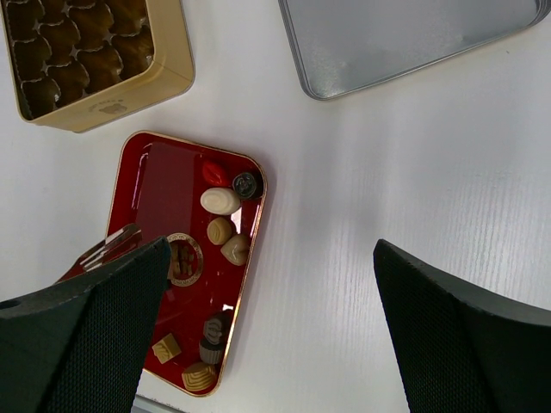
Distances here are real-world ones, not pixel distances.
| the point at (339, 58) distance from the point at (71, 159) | 33 centimetres |
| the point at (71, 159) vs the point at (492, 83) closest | the point at (492, 83) |
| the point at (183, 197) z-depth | 34 centimetres |
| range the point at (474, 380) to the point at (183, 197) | 31 centimetres |
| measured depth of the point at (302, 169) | 30 centimetres |
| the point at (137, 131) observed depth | 34 centimetres |
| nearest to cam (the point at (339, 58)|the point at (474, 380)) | the point at (474, 380) |
